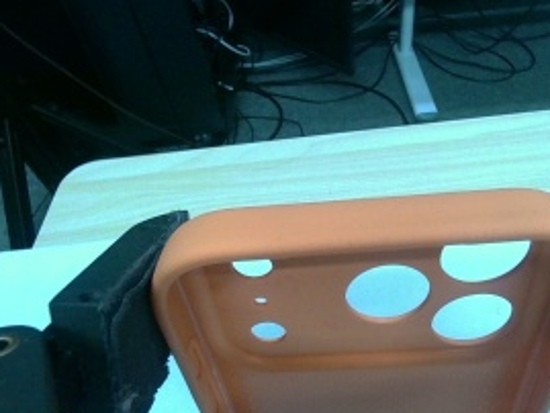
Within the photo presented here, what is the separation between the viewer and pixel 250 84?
1.583 meters

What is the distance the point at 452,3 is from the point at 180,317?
199.8 cm

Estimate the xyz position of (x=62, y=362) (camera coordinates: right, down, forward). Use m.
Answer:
(-0.031, 0.023, 0.068)

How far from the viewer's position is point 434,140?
1.065 feet

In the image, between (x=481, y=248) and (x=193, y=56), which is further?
(x=193, y=56)

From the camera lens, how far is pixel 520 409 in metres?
0.091

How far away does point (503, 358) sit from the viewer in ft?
0.280

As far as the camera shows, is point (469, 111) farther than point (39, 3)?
Yes

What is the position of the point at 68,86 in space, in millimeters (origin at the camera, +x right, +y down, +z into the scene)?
(-530, -310, 1217)

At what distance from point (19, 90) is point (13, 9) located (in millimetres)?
177

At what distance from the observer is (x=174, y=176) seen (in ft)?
1.126

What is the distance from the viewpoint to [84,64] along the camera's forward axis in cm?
125.4

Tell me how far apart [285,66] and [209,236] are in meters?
1.645

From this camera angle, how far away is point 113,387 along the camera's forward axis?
7.1 cm

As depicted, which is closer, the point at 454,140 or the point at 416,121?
the point at 454,140

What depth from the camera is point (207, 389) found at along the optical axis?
0.092 metres

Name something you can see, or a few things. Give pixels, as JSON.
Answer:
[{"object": "orange phone case", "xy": [383, 313]}]
